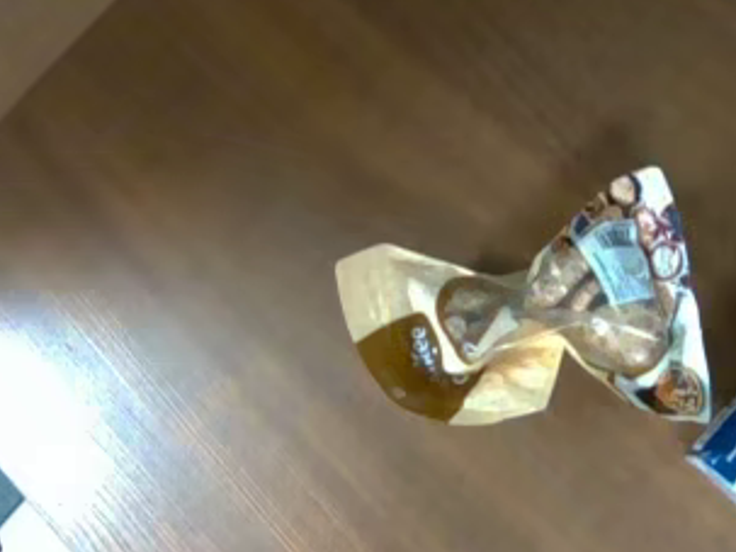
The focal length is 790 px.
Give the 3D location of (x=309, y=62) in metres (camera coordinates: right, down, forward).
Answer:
(-0.039, -0.148, 0.551)

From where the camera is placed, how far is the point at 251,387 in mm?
515

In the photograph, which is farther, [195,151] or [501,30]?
[195,151]

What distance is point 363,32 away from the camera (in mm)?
546

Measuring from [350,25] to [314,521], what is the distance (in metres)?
0.329

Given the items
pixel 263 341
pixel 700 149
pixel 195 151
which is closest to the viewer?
pixel 700 149

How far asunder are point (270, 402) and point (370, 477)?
0.261 ft

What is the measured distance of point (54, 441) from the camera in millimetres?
542

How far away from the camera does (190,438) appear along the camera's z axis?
1.702 ft

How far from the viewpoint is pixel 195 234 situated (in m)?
0.547

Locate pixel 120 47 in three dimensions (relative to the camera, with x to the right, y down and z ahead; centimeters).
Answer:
(-17.6, -16.5, 59.1)

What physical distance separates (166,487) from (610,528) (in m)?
0.275

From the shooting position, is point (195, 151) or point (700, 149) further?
point (195, 151)

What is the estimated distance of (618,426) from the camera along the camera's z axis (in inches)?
17.84

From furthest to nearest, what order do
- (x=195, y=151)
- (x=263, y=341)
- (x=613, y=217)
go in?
(x=195, y=151) > (x=263, y=341) > (x=613, y=217)

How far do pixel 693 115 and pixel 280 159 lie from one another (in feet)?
0.893

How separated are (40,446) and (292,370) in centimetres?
17.6

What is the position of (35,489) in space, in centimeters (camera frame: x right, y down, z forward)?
(-21.2, 13.7, 53.8)

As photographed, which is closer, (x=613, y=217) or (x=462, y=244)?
(x=613, y=217)

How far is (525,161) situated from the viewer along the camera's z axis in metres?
0.499

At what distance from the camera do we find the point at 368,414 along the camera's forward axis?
49.3cm

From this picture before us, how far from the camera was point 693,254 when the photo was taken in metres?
0.461

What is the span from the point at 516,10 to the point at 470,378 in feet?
0.833
